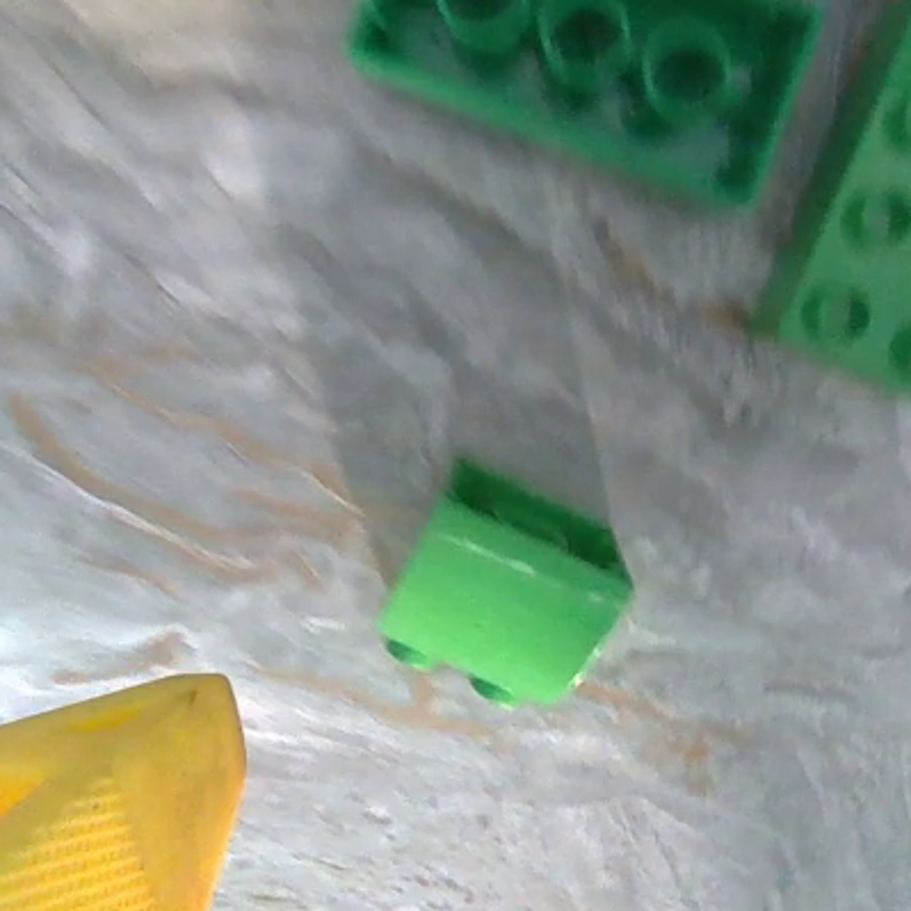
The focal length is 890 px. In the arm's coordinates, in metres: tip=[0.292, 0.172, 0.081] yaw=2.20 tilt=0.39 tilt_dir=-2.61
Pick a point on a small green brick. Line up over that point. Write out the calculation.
Small green brick: at (508, 587)
Going straight down, the gripper lands at: (576, 609)
Offset right in the picture: about -0.010 m
Offset up in the picture: about 0.003 m
Picture right, in the arm's axes = (cos(yaw), sin(yaw)) = (cos(2.20), sin(2.20)) = (-0.589, 0.808)
Picture up, in the arm's axes = (-sin(yaw), cos(yaw)) = (-0.808, -0.589)
Move = offset right * picture right + offset up * picture up = -0.010 * (-0.589, 0.808) + 0.003 * (-0.808, -0.589) = (0.003, -0.010) m
Target = tip + move = (0.292, 0.172) + (0.003, -0.010) = (0.295, 0.162) m
Distance to move = sqrt(0.003^2 + (-0.010)^2) = 0.010 m
Lined up before the move (within 0.02 m)? 0.010 < 0.02, so yes
